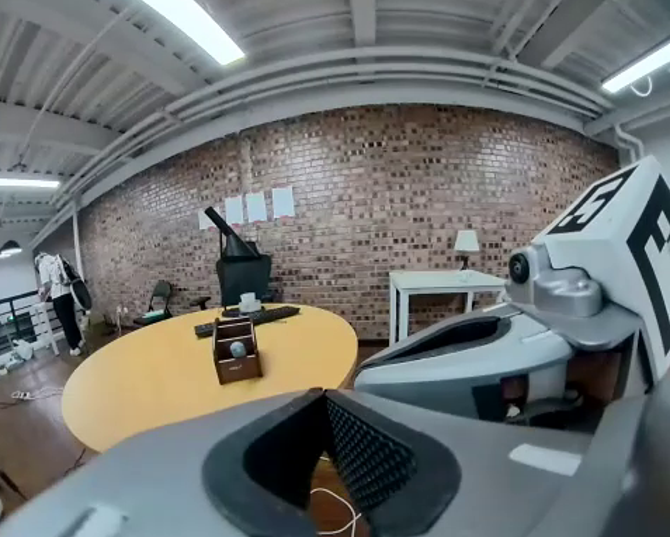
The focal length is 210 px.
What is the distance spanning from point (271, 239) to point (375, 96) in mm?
1781

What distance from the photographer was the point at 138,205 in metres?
2.24

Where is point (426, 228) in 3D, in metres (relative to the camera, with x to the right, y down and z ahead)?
(0.854, -0.382, 1.912)

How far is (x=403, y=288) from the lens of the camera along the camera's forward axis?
1406 millimetres

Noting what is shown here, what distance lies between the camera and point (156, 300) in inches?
89.97

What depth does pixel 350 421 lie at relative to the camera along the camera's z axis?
0.08m

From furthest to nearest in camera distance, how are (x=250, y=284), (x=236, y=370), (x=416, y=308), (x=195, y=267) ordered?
(x=195, y=267) → (x=416, y=308) → (x=250, y=284) → (x=236, y=370)

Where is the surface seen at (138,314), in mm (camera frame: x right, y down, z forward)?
(-3051, 654, 2468)

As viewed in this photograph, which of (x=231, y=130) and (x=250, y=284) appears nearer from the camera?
(x=250, y=284)

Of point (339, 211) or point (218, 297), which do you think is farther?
point (218, 297)

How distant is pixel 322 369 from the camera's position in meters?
0.47

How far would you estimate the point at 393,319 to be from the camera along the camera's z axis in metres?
1.97

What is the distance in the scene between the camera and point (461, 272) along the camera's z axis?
5.454ft

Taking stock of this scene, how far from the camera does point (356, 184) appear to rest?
6.351ft

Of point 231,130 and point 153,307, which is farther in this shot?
point 153,307

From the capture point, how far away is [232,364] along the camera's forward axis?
1.366ft

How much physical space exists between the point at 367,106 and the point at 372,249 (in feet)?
4.68

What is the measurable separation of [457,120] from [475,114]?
24.0cm

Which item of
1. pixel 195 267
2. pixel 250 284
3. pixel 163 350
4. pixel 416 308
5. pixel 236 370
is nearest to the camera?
pixel 236 370

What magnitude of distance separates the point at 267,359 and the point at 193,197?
2431 mm

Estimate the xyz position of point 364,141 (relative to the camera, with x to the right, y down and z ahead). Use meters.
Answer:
(0.289, -1.213, 1.877)

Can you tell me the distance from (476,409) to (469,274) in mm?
1786

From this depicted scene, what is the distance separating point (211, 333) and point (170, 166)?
2.65 meters
